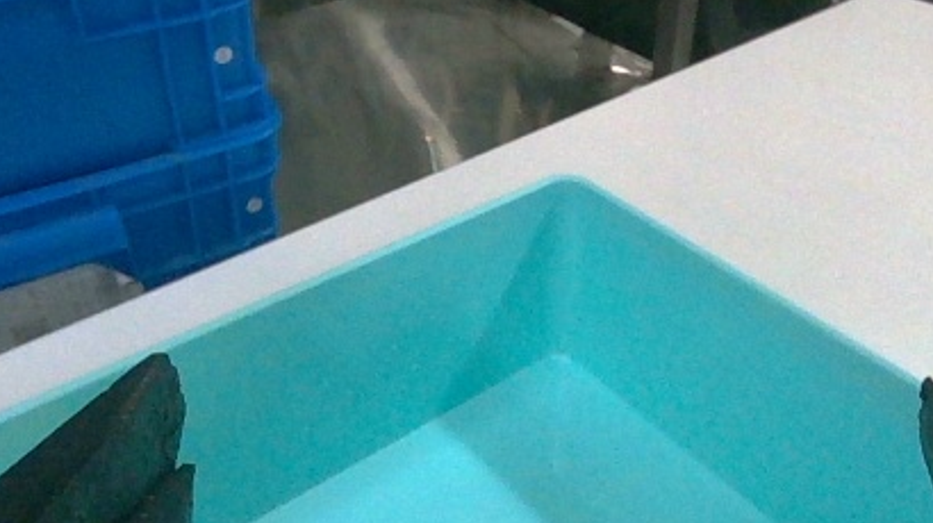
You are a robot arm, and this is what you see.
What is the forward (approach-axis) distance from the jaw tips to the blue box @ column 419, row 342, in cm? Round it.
22 centimetres

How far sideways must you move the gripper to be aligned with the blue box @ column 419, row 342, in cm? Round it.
4 centimetres left

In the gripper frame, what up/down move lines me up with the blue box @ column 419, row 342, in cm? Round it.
19 centimetres down

